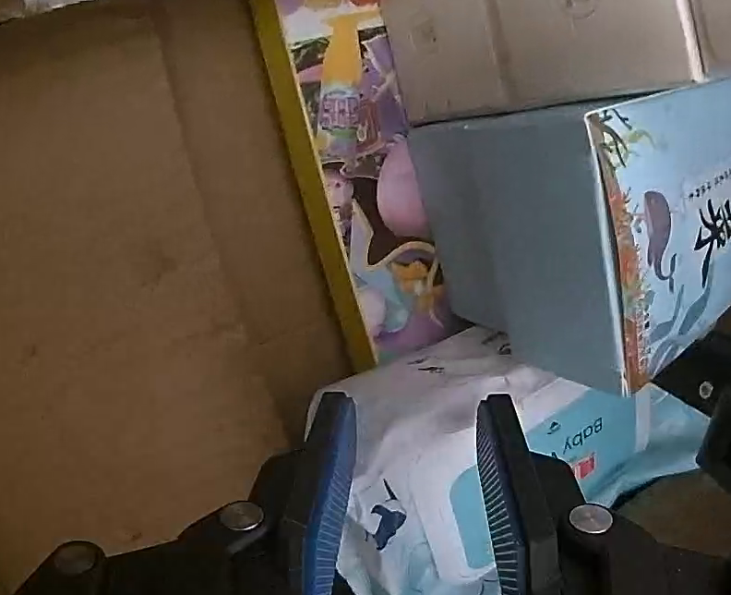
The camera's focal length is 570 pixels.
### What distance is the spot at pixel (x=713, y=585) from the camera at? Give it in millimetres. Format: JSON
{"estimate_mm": 59}

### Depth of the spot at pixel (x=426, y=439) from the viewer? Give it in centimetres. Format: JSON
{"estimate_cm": 15.1}

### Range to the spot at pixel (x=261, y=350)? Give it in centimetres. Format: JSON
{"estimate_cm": 20.1}

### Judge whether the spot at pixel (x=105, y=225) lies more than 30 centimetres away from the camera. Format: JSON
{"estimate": false}

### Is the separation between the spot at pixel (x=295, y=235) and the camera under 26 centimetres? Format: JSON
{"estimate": true}

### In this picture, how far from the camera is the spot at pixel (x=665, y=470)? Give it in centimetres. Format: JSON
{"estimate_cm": 20.1}

